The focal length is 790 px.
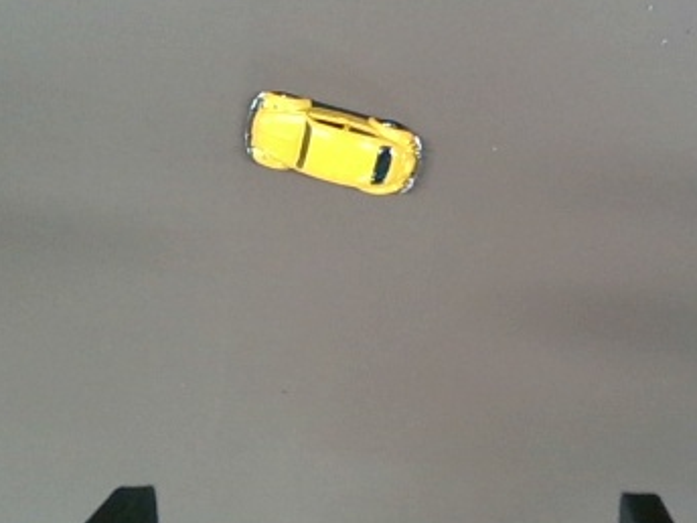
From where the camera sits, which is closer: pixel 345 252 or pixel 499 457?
pixel 345 252

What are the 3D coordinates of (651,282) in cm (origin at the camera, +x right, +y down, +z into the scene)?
(21.0, 1.5, 52.4)

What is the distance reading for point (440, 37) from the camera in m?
0.485

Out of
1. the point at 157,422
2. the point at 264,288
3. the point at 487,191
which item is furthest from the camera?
the point at 157,422

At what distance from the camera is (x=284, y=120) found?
489mm

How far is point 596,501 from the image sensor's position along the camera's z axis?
1.932 ft

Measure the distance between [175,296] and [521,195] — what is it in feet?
0.818

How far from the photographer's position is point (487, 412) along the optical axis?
0.571m

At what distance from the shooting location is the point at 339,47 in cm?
49.5

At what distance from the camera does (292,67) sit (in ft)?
1.648

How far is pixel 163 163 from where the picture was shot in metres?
0.533

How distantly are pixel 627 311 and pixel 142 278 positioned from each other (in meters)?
0.337

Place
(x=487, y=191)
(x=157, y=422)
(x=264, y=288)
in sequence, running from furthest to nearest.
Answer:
(x=157, y=422), (x=264, y=288), (x=487, y=191)

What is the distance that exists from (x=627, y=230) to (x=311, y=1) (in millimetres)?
256

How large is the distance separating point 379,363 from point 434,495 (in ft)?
0.387

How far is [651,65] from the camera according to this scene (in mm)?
475

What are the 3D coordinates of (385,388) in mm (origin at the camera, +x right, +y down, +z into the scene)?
(28, 91, 573)

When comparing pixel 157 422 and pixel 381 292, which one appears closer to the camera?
pixel 381 292

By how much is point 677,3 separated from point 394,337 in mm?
292

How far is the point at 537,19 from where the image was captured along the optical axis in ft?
1.555

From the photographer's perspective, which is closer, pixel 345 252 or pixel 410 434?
pixel 345 252

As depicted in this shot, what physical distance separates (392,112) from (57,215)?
0.236 meters

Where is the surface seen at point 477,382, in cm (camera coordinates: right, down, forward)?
(9.3, 8.7, 56.4)
